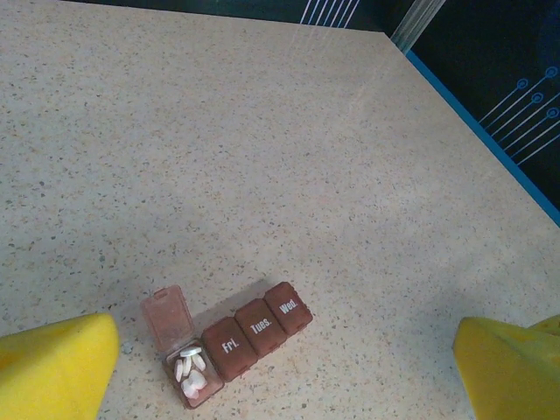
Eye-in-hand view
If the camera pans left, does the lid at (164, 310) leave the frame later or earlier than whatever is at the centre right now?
Later
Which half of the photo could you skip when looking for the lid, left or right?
Right
